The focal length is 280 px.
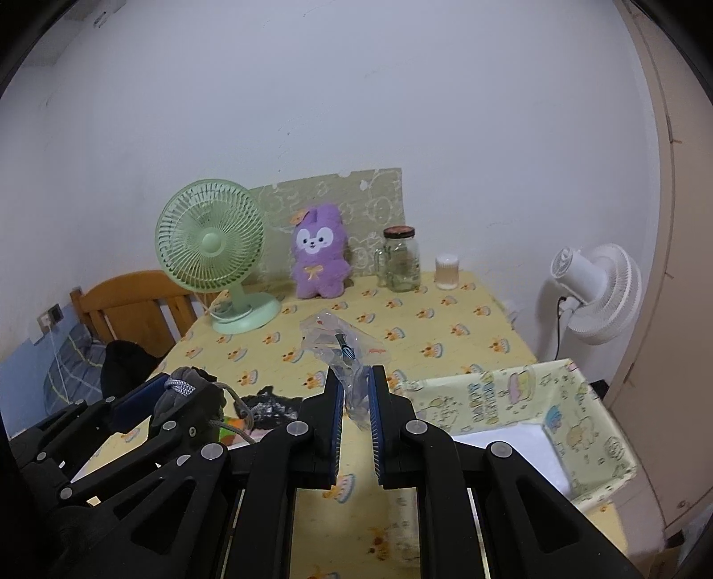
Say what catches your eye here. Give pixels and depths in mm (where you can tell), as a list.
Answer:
- yellow printed fabric bin [575,414]: 186 mm
- black crumpled bag [272,407]: 314 mm
- crumpled clear plastic bag [343,352]
- white fan [597,291]

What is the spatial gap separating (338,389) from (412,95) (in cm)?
68.7

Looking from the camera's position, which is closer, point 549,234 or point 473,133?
point 473,133

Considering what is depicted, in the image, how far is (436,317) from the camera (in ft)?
1.669

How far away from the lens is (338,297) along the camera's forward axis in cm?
63.6

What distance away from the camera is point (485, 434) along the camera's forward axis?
0.253 meters

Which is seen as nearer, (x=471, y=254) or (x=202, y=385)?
(x=202, y=385)

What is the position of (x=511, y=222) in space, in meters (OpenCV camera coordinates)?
(0.427, -0.224, 0.634)

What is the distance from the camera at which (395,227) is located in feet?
2.013

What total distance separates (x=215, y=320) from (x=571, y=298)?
2.930ft

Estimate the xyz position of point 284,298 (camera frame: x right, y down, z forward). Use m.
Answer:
(-0.176, -0.018, 0.674)

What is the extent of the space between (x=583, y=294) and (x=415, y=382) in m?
0.610

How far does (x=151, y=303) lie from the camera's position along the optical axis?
2.565ft

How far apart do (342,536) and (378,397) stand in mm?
207

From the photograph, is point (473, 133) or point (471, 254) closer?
point (473, 133)

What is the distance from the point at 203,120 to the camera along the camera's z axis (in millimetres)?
535

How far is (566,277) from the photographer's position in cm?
52.1

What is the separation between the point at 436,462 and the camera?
0.198 ft
